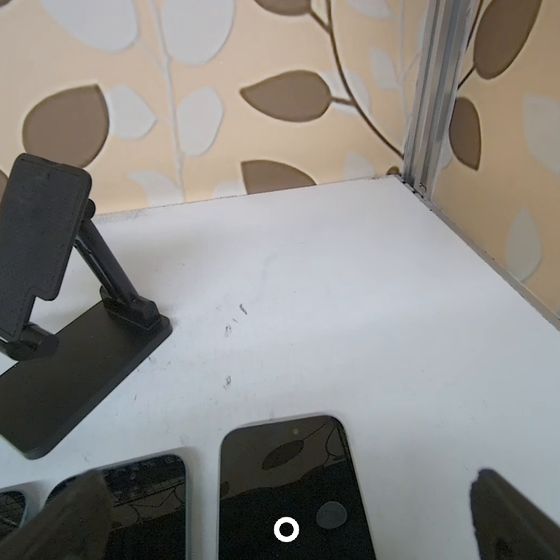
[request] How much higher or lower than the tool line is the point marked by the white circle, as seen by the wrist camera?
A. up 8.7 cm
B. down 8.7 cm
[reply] B.
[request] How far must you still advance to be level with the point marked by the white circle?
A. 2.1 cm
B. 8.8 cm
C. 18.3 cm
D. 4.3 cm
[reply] D.
